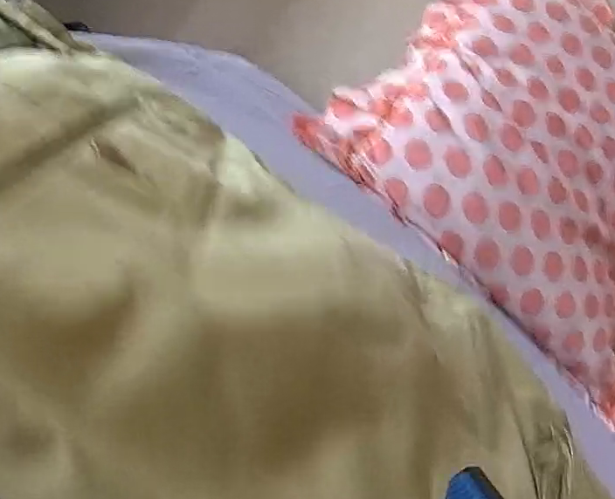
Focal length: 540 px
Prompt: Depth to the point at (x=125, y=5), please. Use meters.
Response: 0.68

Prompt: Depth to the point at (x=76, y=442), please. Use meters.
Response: 0.08

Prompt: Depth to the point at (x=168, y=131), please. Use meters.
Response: 0.21

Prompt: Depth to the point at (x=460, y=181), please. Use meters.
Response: 0.48

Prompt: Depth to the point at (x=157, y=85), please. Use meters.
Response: 0.25

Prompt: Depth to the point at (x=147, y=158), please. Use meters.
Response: 0.18

